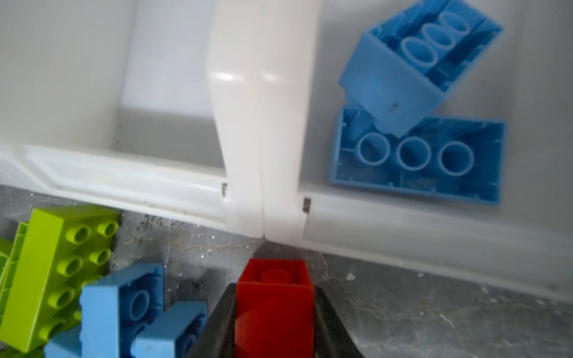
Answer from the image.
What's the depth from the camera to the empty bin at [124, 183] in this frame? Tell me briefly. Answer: 8.3 cm or so.
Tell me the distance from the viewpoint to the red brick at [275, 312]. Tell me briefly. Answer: 7.5 cm, roughly.
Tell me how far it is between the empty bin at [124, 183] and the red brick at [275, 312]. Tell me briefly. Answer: About 7.7 cm.
